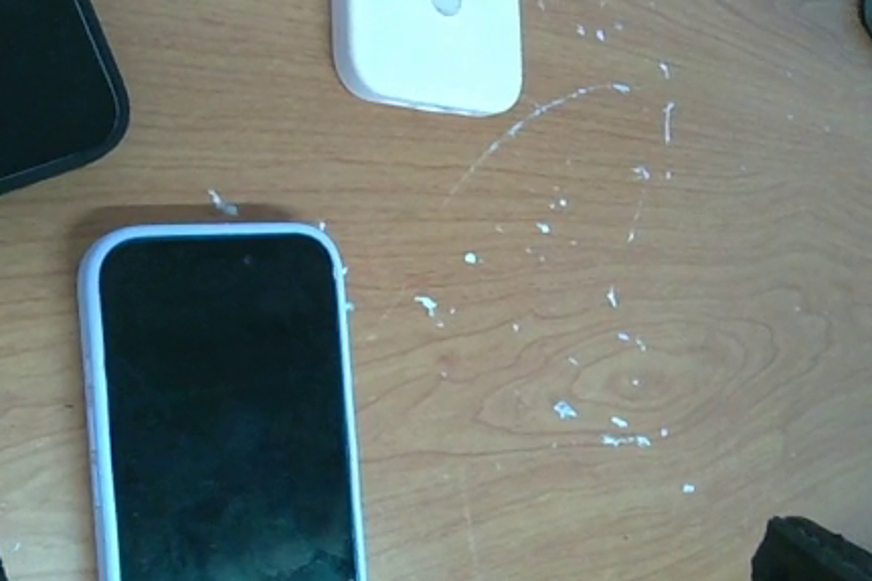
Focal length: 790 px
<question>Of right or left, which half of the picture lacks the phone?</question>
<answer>right</answer>
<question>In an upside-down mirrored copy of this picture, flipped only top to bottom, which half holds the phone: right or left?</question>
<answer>left</answer>
